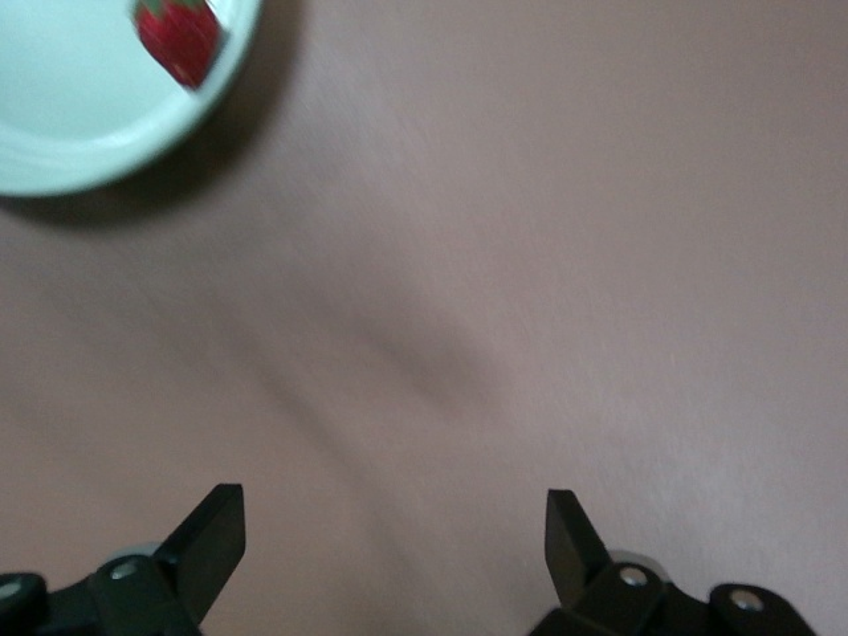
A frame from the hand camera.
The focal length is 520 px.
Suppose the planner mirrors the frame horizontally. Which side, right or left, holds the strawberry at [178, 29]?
right
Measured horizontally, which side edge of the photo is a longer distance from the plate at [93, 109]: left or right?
right
